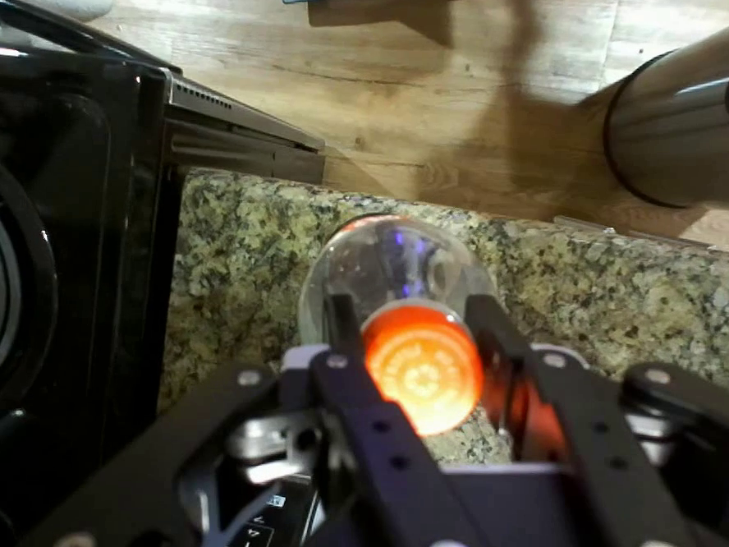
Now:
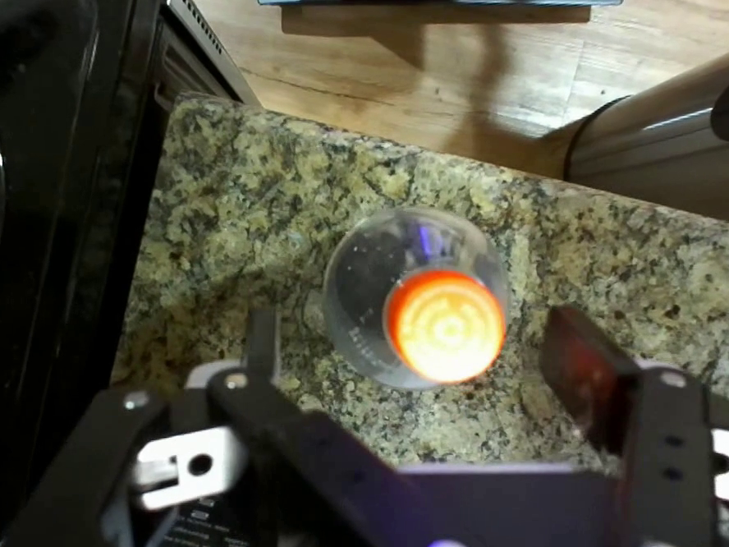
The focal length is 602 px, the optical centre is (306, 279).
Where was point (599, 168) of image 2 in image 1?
[638, 133]
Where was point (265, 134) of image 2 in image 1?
[262, 201]
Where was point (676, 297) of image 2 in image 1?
[634, 319]
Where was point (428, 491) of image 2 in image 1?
on the gripper
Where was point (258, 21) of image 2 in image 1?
[285, 17]
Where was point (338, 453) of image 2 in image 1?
on the gripper
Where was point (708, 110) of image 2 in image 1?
[727, 83]
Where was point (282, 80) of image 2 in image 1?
[314, 73]
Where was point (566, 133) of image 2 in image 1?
[604, 97]
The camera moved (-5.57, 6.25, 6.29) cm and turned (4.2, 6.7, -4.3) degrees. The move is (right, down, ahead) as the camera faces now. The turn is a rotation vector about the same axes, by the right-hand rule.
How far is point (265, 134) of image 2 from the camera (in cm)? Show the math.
In image 1: (262, 201)
Lens distortion: small
Without the rotation = (262, 201) rotated by (-4.2, -6.7, 4.3) degrees = (195, 239)
Parallax in y = 239 - 134 = 105 px
Pixels from centre = 239 - 279 = -40 px
Depth = (focal length × move down - pixels from centre × move ahead) / parallax = (602 × 6.25 - (-40) × 6.29) / 105 = (3762.5 - (-251.6)) / 105 = 4014.1 / 105 = 38.2 cm
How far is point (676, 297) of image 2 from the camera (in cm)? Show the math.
In image 1: (634, 319)
Lens distortion: small
Without the rotation = (634, 319) rotated by (-4.2, -6.7, 4.3) degrees = (545, 381)
Parallax in x = 545 - 676 = -131 px
Pixels from centre = 545 - 306 = 239 px
Depth = (focal length × move right - pixels from centre × move ahead) / parallax = (602 × (-5.57) - 239 × 6.29) / (-131) = (-3353.14 - 1503.31) / (-131) = -4856.45 / (-131) = 37.1 cm
